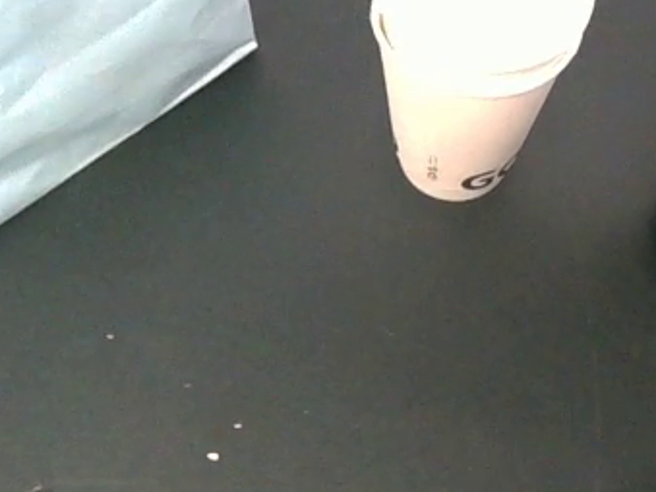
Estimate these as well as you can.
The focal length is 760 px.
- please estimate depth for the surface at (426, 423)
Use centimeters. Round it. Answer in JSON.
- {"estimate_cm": 35}
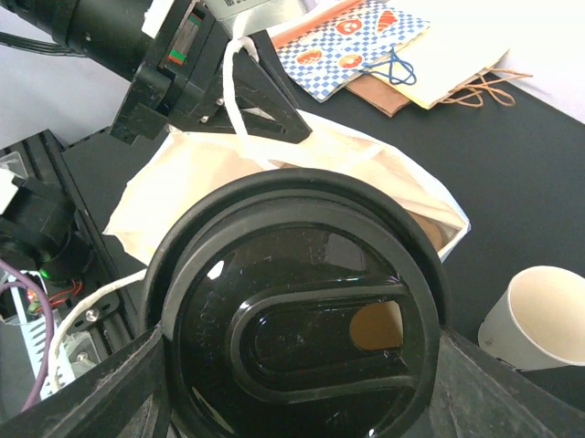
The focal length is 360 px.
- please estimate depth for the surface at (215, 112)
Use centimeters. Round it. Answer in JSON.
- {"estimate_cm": 21}
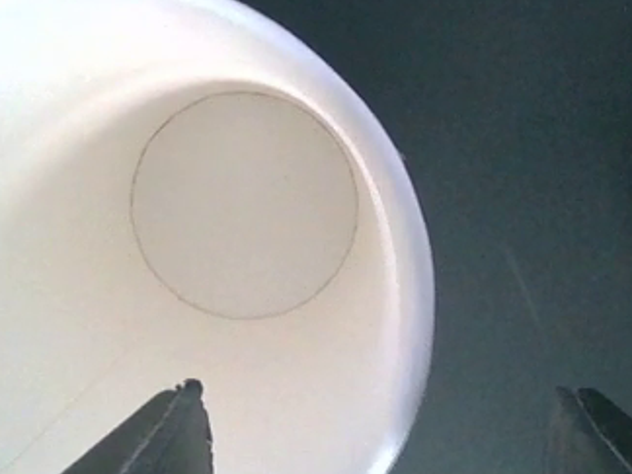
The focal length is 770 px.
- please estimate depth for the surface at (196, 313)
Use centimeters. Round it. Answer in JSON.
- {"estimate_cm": 21}
